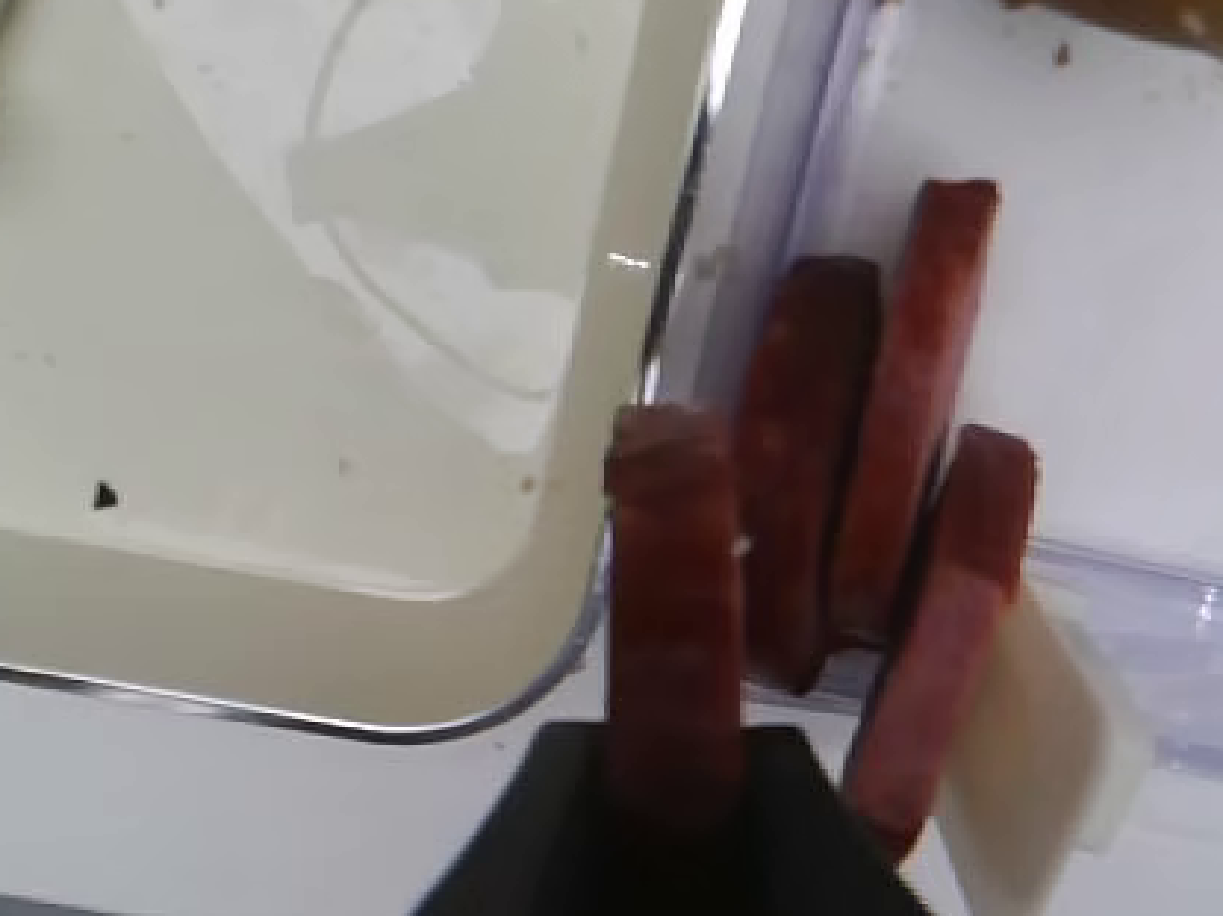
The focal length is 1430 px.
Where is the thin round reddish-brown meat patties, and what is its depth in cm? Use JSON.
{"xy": [676, 619], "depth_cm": 10.2}
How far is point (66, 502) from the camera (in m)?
0.219
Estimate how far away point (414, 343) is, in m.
0.212
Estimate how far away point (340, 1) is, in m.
0.194
